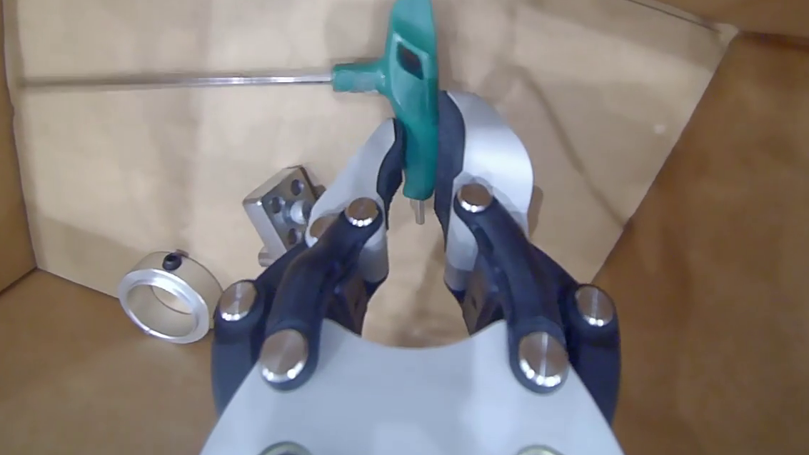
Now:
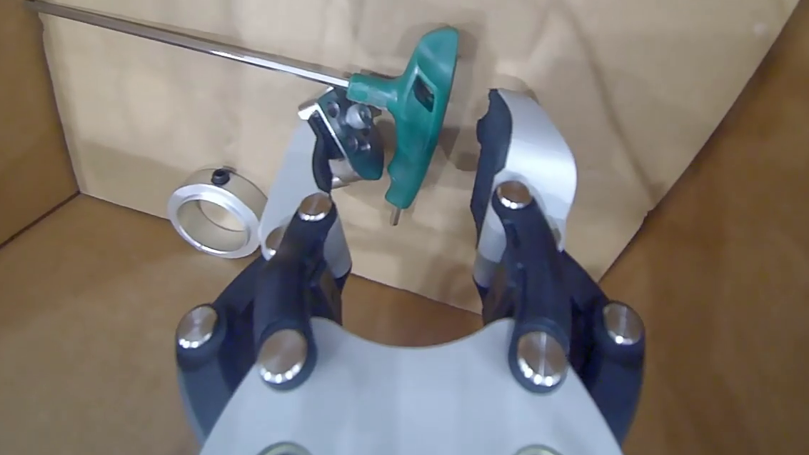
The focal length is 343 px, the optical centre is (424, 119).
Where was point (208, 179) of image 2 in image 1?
[160, 264]
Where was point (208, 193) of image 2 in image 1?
[158, 278]
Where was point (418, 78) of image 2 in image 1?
moved
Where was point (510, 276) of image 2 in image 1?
on the gripper
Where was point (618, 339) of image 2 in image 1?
on the gripper
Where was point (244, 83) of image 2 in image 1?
[198, 169]
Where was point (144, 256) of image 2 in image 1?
[93, 337]
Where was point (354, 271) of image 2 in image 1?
hidden
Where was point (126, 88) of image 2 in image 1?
[87, 172]
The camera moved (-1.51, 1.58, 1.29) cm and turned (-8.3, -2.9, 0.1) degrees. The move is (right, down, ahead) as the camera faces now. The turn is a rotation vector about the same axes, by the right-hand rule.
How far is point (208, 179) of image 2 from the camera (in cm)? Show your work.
Match in image 1: (160, 264)
Lens distortion: too large to triangulate
Estimated depth ≈ 15.1 cm
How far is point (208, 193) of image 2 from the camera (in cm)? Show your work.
Match in image 1: (158, 278)
Lens distortion: too large to triangulate
Estimated depth ≈ 15.0 cm
